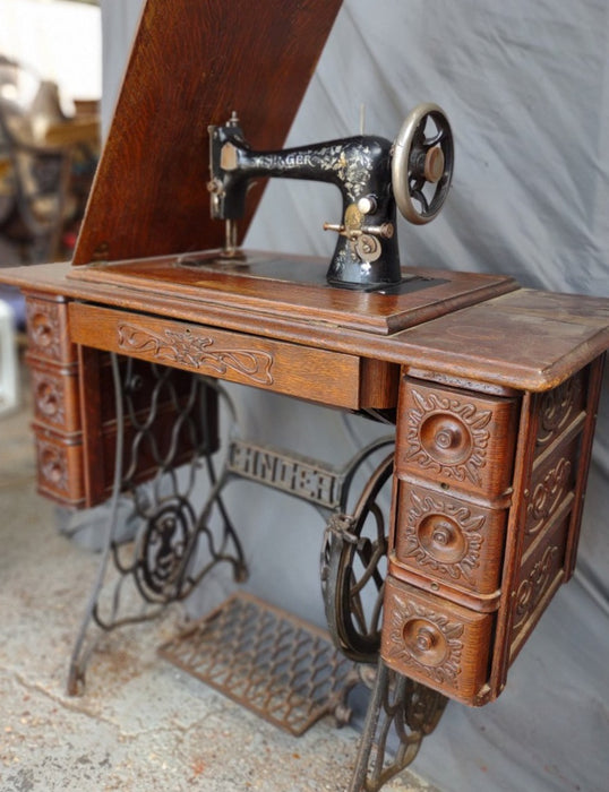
Question: I need to know if the iron scrollwork leg near 159,508 is closer than 5m to the camera.
Answer: yep

Question: dist the iron scrollwork leg near 159,508 to the round carved rosette near 446,439? No need to be exact. Tell me briefly.
Answer: They're about 0.9m apart.

Question: how much further back is the singer sewing machine head near 356,181 compared to the round carved rosette near 446,439
No need to be exact. Tell me briefly.
Answer: About 0.2m.

Question: Compute the depth of the drawer stack near 480,524 in camera coordinates. No need to be exact. Tell me briefly.
Answer: 1.3m.

Question: Depth check: which is nearer the camera, the point at 607,536 or the point at 354,354? Tell me briefly.
Answer: The point at 354,354 is the nearer one.

Question: What distance separates the drawer near 237,356 from the camera? No need to be exact. Tell me briefly.
Answer: Its depth is about 1.5m.

Question: i need the depth for the point at 500,134
No need to be exact. Tell me briefly.
Answer: I'd estimate 1.7m.

